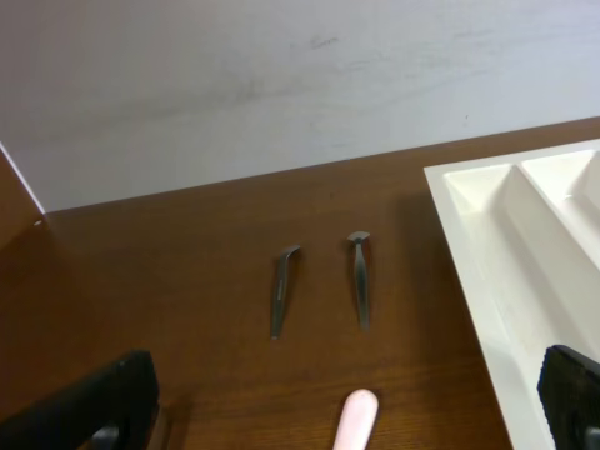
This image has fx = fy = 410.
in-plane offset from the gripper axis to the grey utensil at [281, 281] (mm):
left by 67, down by 149
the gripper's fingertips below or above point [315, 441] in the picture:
above
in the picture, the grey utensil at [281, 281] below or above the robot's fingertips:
above
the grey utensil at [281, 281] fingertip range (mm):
305
